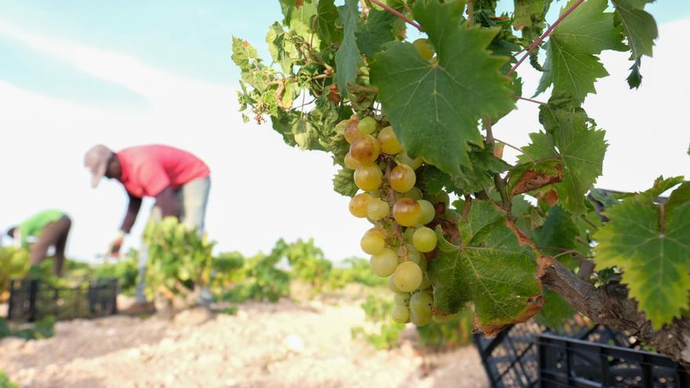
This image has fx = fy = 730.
Measure longest side of the black plastic crate at (61, 299).
A: 0.46m
B: 0.74m
-> A
camera to the gray cap at (97, 162) distance pls
A: 3.22m
B: 1.67m
-> A
